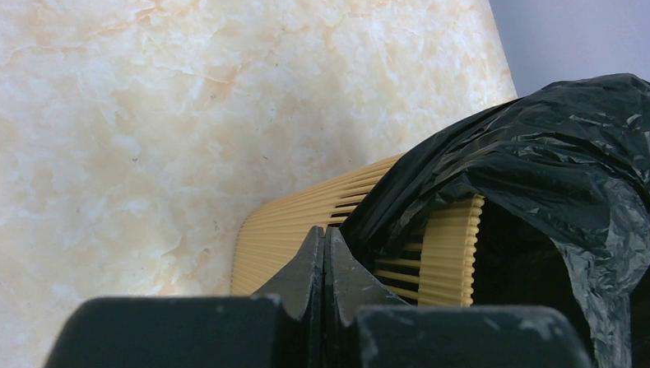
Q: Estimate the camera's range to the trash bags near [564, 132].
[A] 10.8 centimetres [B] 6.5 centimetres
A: A
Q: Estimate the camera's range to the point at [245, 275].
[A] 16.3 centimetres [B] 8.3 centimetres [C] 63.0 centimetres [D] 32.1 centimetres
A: D
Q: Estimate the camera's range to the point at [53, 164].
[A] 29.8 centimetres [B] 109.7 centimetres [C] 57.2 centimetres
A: A
